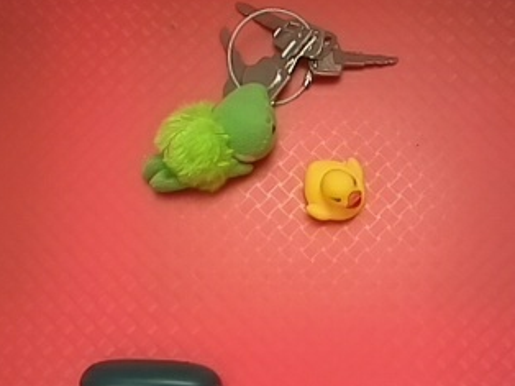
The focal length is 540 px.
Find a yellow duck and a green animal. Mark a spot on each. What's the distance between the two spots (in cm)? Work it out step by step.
Yellow duck: pixel (332, 183), depth ≈ 27.1 cm
Green animal: pixel (209, 143), depth ≈ 26.5 cm
Difference in the image plane ≈ 6.4 cm
Depth difference = 27.1 − 26.5 = 0.6 cm
Total distance = √(difference in the image plane² + depth difference²) = √(6.4² + 0.6²) = 6.4 cm
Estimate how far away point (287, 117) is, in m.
0.299
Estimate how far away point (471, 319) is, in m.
0.287
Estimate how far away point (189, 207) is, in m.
0.297
